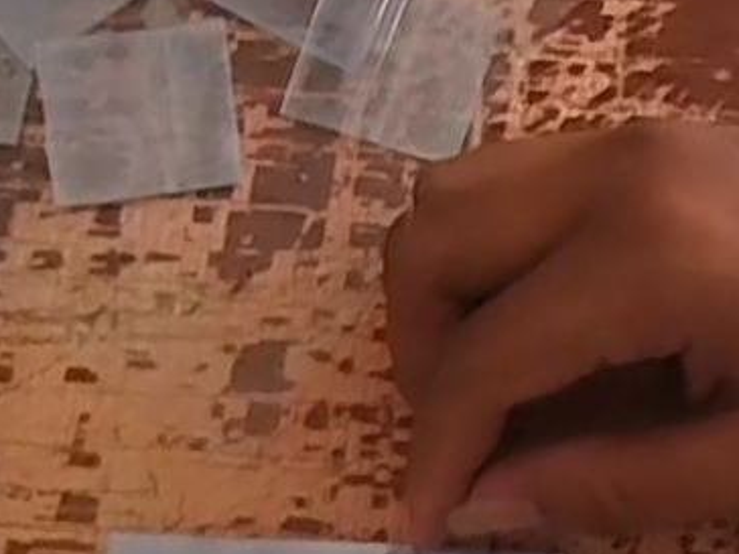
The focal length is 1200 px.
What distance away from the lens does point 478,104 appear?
30.7 cm

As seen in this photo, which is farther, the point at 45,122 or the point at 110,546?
the point at 45,122

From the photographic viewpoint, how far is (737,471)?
234 millimetres

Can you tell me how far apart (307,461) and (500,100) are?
10.4 centimetres

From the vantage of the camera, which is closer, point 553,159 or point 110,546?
point 553,159

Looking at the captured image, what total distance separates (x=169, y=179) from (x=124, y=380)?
5.1 cm

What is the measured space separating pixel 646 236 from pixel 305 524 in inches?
4.45

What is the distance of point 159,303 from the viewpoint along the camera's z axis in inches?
11.81

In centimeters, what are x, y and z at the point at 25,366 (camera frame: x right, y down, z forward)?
(-8.3, 2.2, 29.8)

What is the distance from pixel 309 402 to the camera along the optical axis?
0.290m

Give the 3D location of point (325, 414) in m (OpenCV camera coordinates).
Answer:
(-0.010, 0.033, 0.289)

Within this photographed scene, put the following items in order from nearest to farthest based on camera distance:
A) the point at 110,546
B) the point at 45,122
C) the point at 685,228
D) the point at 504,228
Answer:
1. the point at 685,228
2. the point at 504,228
3. the point at 110,546
4. the point at 45,122

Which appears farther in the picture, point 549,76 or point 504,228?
point 549,76

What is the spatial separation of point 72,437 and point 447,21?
0.140 meters

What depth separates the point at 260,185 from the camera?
30.5 cm

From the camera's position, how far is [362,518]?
281 mm

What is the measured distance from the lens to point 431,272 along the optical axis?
249 mm

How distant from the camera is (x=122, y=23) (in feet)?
1.050

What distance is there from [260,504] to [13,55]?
0.133 metres

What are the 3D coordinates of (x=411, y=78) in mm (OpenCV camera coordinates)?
(11, -51, 310)

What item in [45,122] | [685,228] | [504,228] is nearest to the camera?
[685,228]

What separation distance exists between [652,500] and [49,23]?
19.6cm

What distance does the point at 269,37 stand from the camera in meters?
0.315
